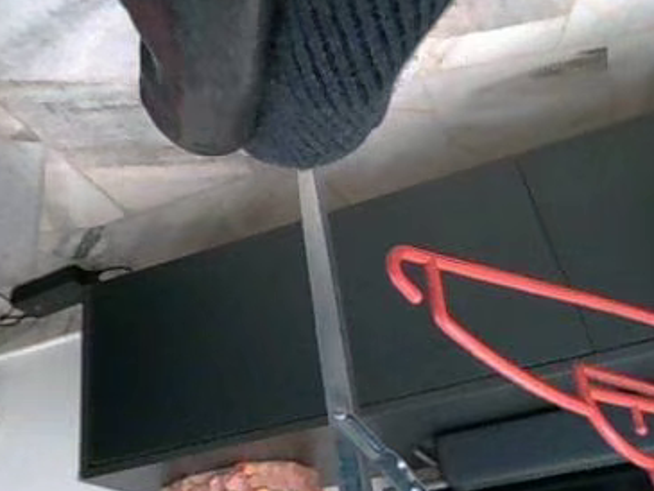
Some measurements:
In this picture, how far from the camera is the surface at (475,67), in centimetres? Digits only.
Answer:
106.1
How far away from the viewer does the surface at (103,203) sit, in centimetres? Digits only.
Answer:
118.7
is the surface at (269,142) closer than 20 centimeters to the camera
Answer:
yes
